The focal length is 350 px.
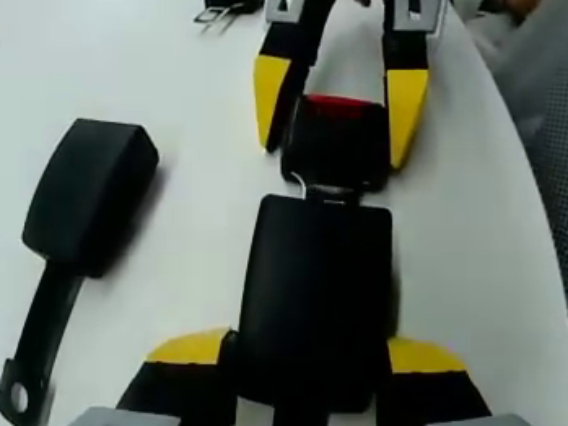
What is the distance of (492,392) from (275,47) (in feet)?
0.649

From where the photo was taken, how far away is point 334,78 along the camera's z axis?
0.686ft

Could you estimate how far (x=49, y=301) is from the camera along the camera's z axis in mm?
127

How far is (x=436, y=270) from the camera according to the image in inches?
5.53

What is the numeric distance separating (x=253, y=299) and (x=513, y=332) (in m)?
0.114

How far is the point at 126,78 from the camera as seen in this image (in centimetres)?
21.8

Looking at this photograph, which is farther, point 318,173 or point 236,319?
point 318,173

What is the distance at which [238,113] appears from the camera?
0.636ft

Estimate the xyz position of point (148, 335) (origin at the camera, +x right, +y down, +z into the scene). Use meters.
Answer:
(-0.055, 0.052, 0.128)

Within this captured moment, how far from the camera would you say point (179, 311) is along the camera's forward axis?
0.134 metres

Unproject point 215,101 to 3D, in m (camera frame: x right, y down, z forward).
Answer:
(-0.042, -0.067, 0.200)

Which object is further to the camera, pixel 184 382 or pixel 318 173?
pixel 318 173

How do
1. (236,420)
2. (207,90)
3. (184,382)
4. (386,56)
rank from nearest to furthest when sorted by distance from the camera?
(184,382) → (236,420) → (386,56) → (207,90)

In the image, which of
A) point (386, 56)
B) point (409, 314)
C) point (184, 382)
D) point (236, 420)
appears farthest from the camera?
point (386, 56)

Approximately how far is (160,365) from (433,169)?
0.155m

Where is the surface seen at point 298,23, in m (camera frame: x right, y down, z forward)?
(0.007, -0.103, 0.167)

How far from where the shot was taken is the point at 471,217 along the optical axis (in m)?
0.154

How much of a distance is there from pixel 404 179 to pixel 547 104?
0.142 metres

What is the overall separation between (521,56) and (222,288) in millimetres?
272

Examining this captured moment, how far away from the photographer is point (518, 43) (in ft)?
0.670

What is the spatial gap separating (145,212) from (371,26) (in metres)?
0.226

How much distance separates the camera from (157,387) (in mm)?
79

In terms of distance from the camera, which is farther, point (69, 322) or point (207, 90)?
point (207, 90)
